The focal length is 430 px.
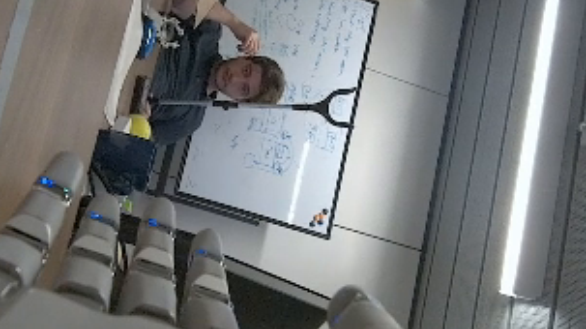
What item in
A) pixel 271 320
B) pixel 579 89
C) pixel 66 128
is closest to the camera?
pixel 66 128

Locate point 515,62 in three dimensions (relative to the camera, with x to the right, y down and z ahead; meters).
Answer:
(1.043, -0.433, 2.307)

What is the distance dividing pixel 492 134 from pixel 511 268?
720 mm

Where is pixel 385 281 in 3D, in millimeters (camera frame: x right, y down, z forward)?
(500, 612, 2428)

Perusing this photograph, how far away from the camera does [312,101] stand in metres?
2.17

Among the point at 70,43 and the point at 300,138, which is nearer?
the point at 70,43

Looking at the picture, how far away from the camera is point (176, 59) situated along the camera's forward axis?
160.4cm

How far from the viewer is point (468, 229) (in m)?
2.24

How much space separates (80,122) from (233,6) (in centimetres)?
184.3

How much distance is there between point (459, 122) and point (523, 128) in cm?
45.1

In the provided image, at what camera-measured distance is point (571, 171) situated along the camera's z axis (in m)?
1.83

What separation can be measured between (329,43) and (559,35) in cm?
93.6

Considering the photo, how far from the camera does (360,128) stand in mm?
2520

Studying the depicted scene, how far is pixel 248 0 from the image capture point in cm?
213.7

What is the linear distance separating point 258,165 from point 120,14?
1.60 metres

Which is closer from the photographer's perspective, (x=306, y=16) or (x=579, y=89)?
(x=579, y=89)

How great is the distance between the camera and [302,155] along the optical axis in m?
2.13

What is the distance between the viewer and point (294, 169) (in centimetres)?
211.1

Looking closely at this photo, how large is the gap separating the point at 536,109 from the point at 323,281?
1202mm

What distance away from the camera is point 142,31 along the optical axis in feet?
2.52

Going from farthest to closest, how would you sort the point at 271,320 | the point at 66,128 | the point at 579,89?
the point at 579,89 > the point at 271,320 > the point at 66,128

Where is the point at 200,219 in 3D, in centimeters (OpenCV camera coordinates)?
(-49.2, 26.8, 216.3)

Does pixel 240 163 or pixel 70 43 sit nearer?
pixel 70 43
